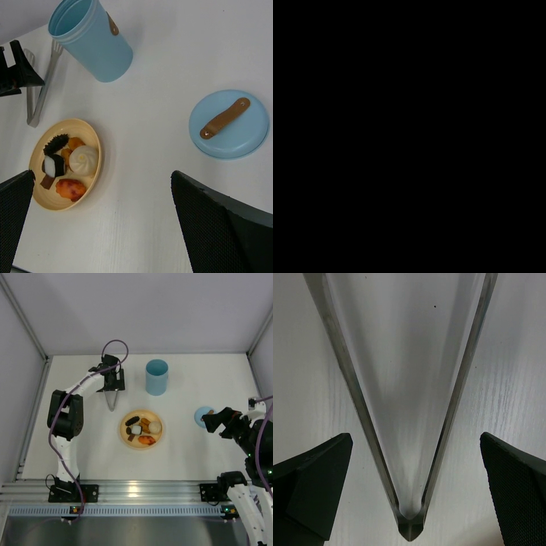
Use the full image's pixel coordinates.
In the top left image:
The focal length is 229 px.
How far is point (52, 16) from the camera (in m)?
0.436
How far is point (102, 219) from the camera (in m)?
0.412
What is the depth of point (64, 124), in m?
0.521
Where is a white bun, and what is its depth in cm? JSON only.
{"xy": [83, 160], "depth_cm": 42.1}
